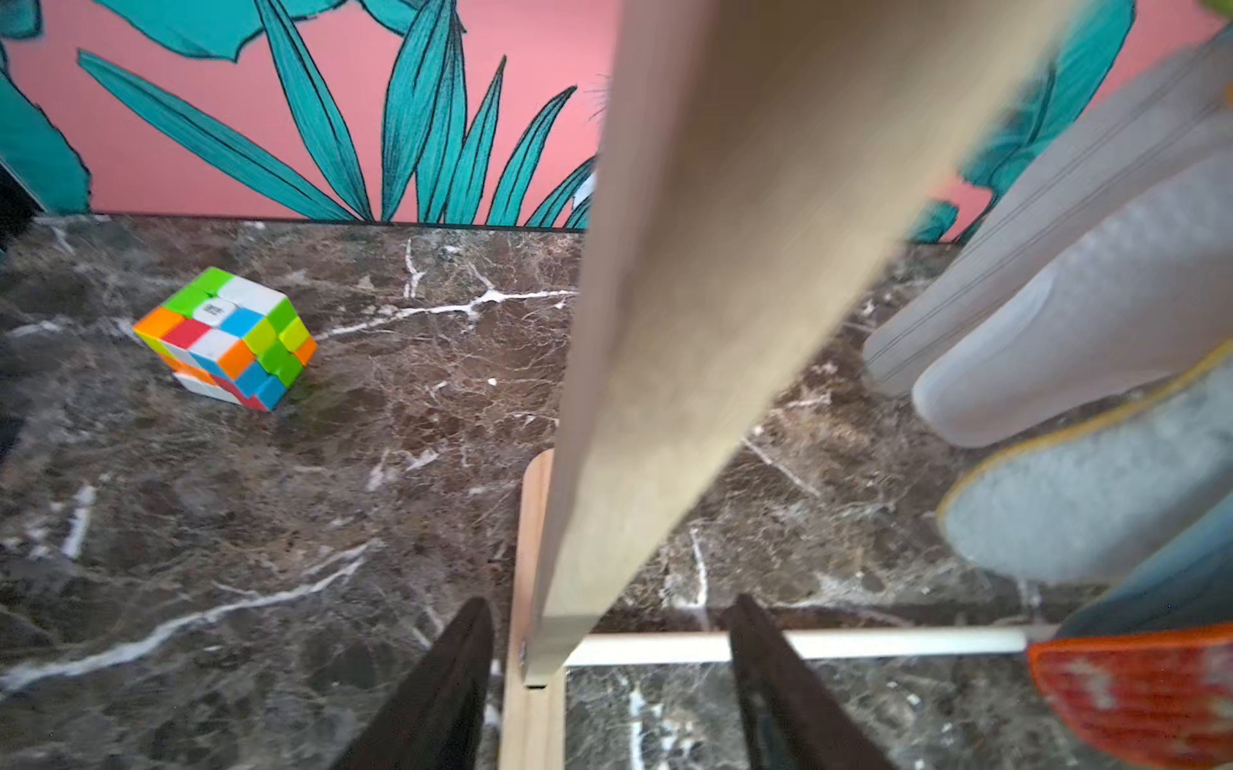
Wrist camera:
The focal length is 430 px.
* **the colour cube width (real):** 8.5 centimeters.
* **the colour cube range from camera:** 25.4 centimeters.
